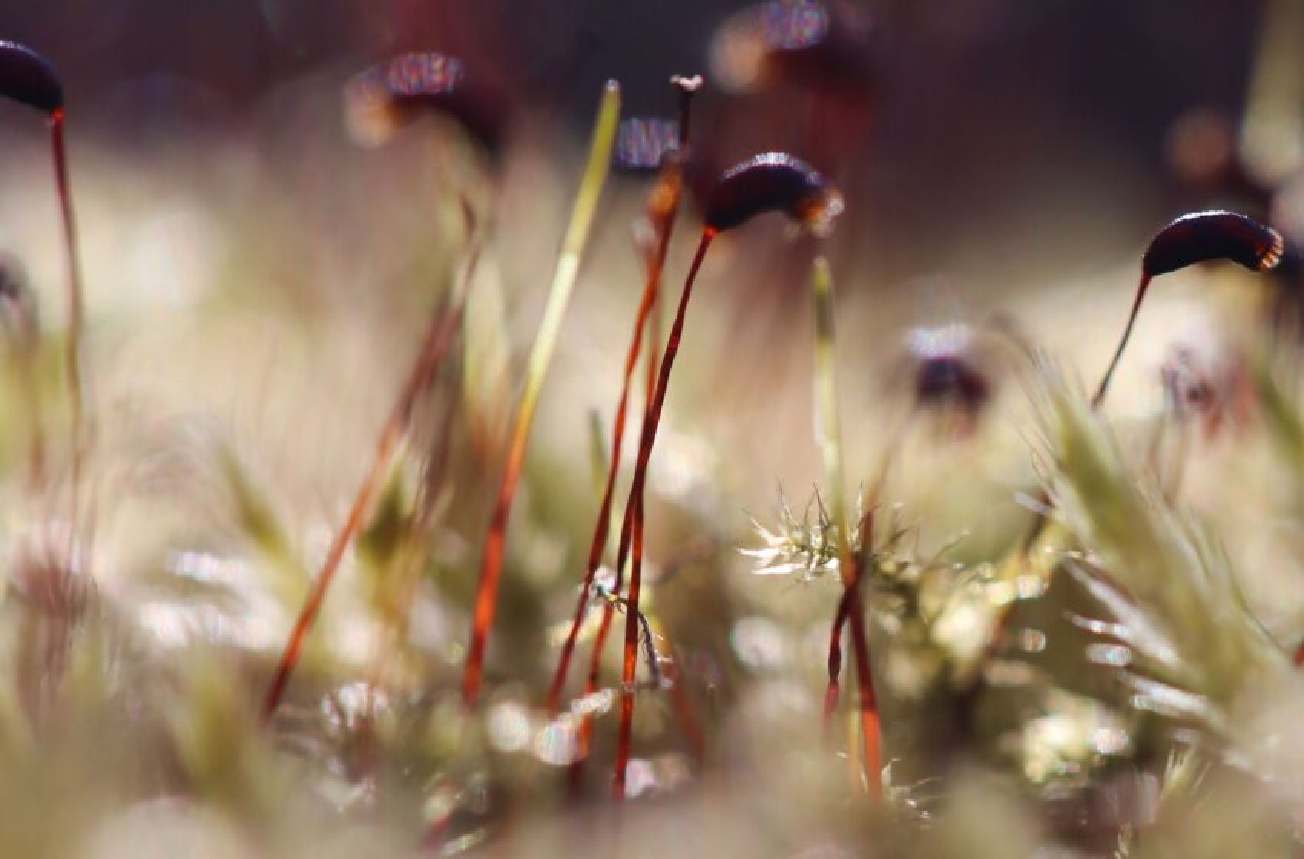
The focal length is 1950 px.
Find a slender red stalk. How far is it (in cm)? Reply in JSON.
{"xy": [635, 342], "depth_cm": 3.3}
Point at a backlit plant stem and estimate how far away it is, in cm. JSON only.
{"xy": [536, 381], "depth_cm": 3.6}
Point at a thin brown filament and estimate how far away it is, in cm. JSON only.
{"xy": [635, 517], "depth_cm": 3.2}
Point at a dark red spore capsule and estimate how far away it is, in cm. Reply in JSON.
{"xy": [422, 95], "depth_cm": 3.7}
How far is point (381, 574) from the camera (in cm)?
3.8
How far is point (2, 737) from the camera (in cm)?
3.1
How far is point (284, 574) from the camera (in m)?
0.04
